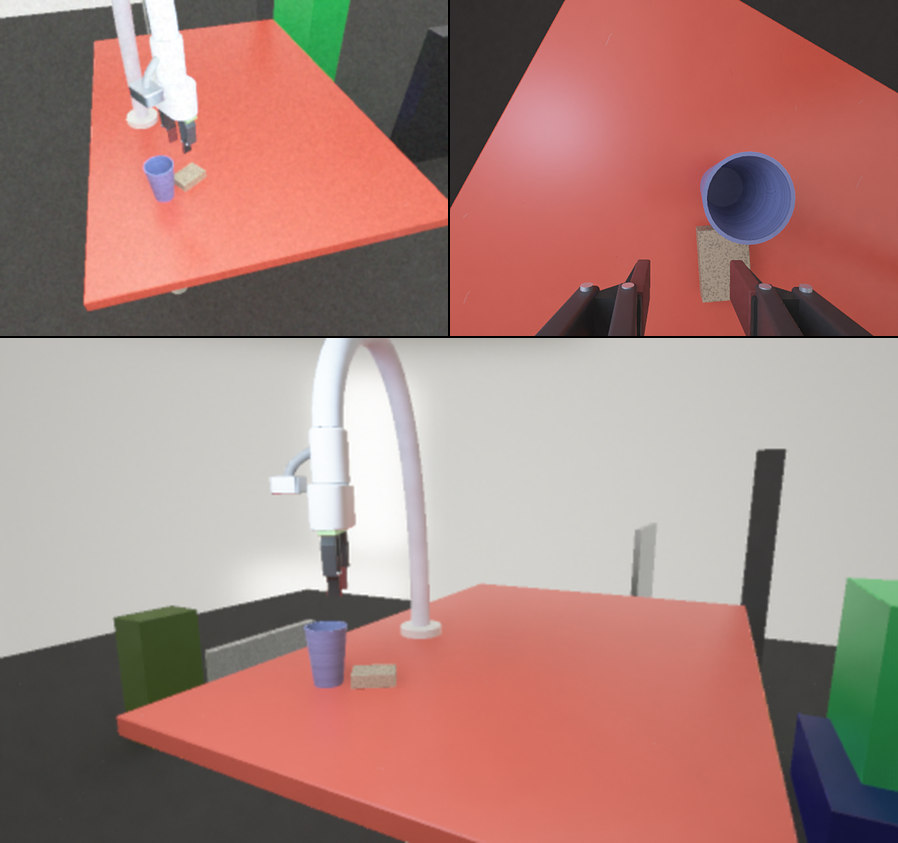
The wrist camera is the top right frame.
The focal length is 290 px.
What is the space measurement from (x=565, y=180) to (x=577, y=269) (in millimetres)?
92

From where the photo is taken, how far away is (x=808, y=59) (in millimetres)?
299

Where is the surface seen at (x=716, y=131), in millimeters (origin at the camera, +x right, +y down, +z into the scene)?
(43, -37, 297)

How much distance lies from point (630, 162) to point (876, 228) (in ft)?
0.880

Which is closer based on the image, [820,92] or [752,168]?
[752,168]

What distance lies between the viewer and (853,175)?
303mm

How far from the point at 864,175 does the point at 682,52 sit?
0.753 ft

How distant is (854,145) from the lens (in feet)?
0.993

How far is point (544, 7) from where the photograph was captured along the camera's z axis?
3.977 ft

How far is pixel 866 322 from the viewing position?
307 mm

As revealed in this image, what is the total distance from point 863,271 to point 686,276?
0.188 metres

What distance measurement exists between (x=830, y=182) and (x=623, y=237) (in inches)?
8.78

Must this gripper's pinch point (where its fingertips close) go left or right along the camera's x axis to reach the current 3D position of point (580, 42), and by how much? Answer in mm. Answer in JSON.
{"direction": "left", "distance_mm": 101}

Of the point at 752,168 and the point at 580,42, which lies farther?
the point at 580,42

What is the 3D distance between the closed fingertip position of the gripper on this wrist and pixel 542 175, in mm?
212

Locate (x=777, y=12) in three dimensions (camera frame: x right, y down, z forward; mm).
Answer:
(443, -668, 1245)

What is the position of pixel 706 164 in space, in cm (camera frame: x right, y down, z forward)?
(3.4, -0.4, 29.8)

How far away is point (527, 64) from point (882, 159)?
1.308m

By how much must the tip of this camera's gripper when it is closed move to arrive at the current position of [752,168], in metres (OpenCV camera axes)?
(0.059, -0.055, 0.105)

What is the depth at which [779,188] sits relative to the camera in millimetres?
220

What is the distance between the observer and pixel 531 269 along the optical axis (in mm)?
294

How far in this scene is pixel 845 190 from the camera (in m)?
0.303

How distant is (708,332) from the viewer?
302 mm
